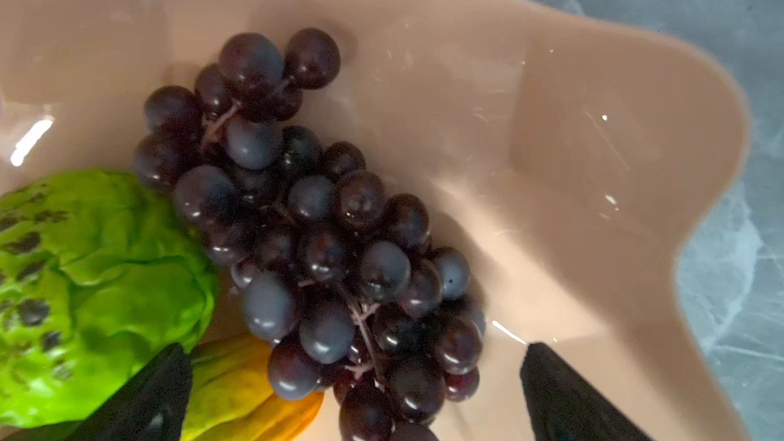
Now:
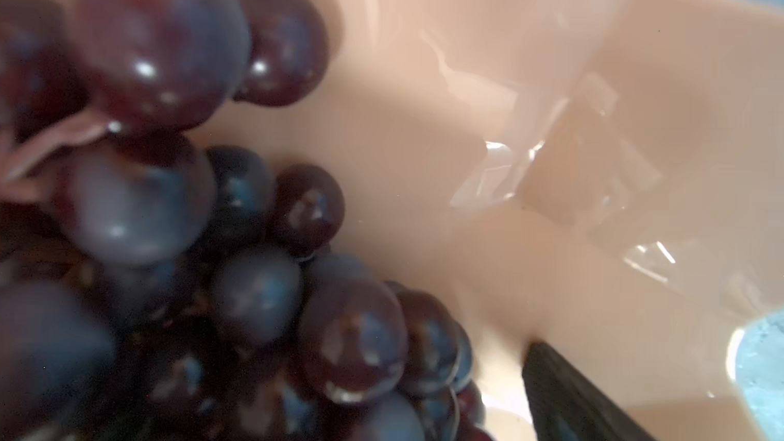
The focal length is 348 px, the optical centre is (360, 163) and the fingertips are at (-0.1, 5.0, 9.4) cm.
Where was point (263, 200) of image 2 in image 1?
[314, 153]
